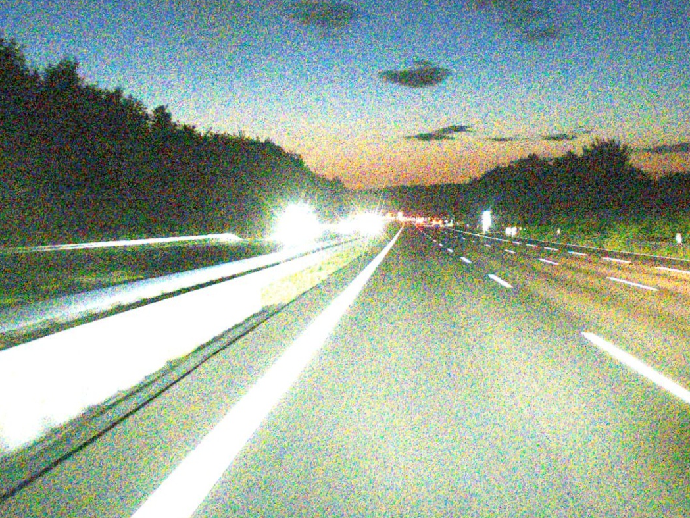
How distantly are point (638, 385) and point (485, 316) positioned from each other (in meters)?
7.81

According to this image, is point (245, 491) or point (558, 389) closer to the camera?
point (245, 491)

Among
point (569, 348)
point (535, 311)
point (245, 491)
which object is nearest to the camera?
point (245, 491)

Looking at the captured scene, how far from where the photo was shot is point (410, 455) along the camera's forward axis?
7155 mm

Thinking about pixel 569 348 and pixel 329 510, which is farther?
pixel 569 348

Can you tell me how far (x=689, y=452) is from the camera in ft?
23.5

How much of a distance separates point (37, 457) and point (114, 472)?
0.95 m

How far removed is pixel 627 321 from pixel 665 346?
12.1 ft

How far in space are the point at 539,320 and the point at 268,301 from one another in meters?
6.06

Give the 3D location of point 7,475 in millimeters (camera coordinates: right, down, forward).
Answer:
(-2144, 1315, 7034)

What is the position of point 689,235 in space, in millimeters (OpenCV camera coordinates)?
(21301, -1356, 64158)

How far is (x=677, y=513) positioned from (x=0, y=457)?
15.3 ft

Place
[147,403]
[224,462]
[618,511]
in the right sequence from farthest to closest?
[147,403] → [224,462] → [618,511]

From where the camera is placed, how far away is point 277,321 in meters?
17.1

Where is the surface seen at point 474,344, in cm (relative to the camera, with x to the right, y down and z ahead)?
(169, 106, 1376)

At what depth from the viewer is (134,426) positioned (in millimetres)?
8266

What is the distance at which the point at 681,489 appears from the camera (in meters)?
6.17

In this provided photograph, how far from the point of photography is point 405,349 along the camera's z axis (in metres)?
13.2

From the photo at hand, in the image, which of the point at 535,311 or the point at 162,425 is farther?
the point at 535,311

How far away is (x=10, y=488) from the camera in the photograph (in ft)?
21.8

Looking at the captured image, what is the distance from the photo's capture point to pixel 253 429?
26.7 feet

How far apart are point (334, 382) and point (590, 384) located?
254cm

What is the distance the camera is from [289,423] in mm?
8325
